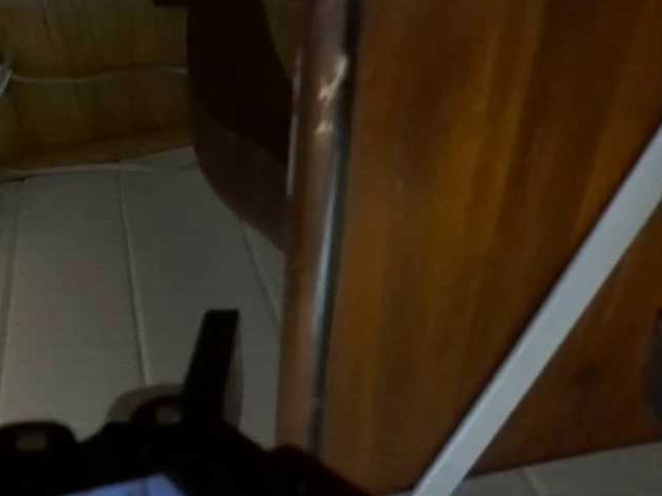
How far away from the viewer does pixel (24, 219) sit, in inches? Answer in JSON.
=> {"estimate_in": 22.4}
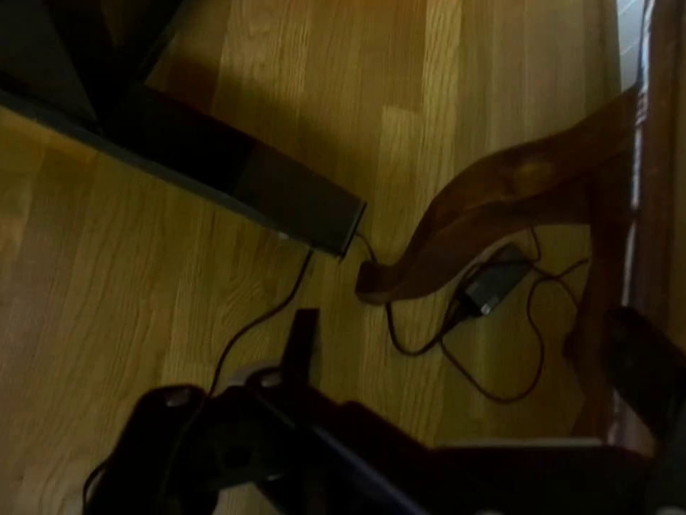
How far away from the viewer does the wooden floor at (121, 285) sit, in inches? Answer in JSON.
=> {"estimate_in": 25.0}
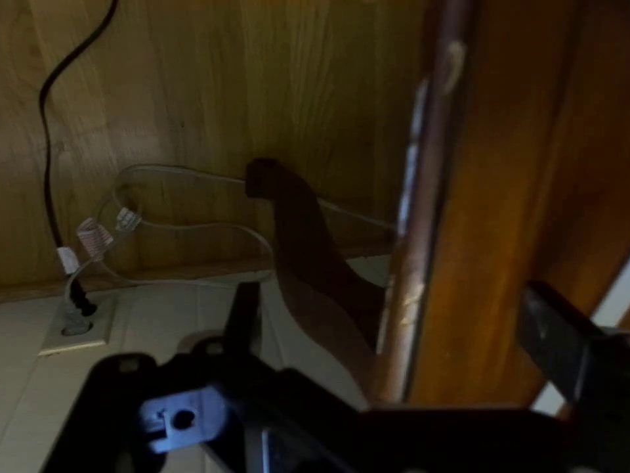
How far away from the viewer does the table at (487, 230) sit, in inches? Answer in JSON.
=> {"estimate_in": 6.1}
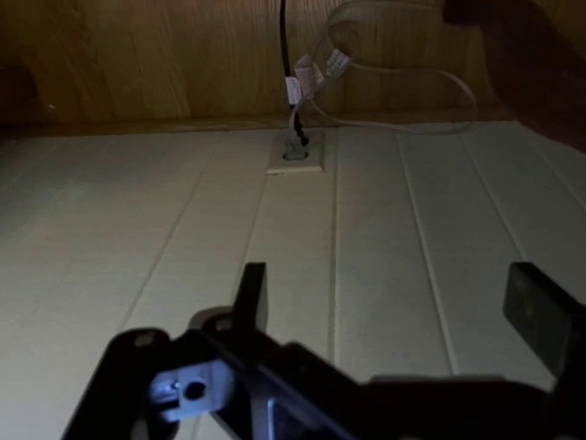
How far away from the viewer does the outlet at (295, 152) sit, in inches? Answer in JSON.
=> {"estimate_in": 22.0}
